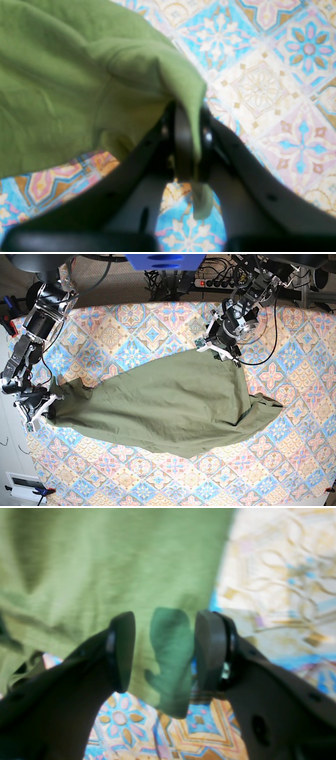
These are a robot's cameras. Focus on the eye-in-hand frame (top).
- Quick check: how far is the t-shirt at (x=36, y=88) from the surface at (x=62, y=83) (cm)? Roughly is fine.
- 3 centimetres.
- Tell me how far into the scene the t-shirt at (x=36, y=88) sits, measured from the camera.
(A) 21 centimetres
(B) 35 centimetres
- (A)
- From this vantage point, how far off is the surface at (x=70, y=157)?
(A) 8 centimetres
(B) 23 centimetres
(C) 37 centimetres
(D) 14 centimetres
- (B)
- Is distance camera to the surface at (x=319, y=42) smaller than 10 centimetres?
(A) Yes
(B) No
- (B)
- Along the viewing direction, how far away is the surface at (x=10, y=180)?
(A) 24 centimetres
(B) 11 centimetres
- (A)
- Which is further off, the surface at (x=116, y=109) or the surface at (x=4, y=142)?
(A) the surface at (x=116, y=109)
(B) the surface at (x=4, y=142)
- (B)
- I want the one farther from the camera, the surface at (x=301, y=27) or the surface at (x=62, y=83).
(A) the surface at (x=62, y=83)
(B) the surface at (x=301, y=27)
- (B)
